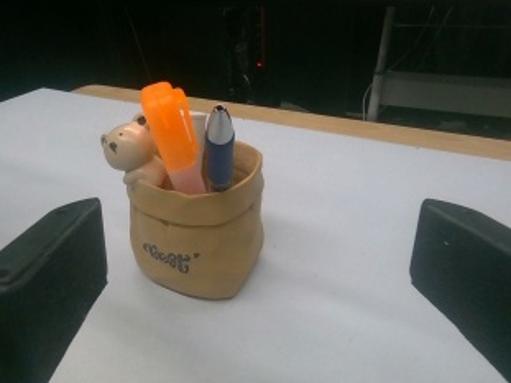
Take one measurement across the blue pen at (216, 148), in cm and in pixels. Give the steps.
Real size: about 1.1 cm
Edge pixels: (206, 148), (234, 148)
Size in pixels = 234 - 206 = 28 px
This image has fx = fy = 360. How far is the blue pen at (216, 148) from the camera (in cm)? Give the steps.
Depth = focal length * real size / size in pixels = 360 * 1.1 / 28 = 14.1 cm
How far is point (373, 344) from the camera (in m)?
0.184
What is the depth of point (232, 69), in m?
1.827
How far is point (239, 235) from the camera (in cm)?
19.5
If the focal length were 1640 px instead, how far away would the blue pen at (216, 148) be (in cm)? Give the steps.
Depth = focal length * real size / size in pixels = 1640 * 1.1 / 28 = 64.4 cm
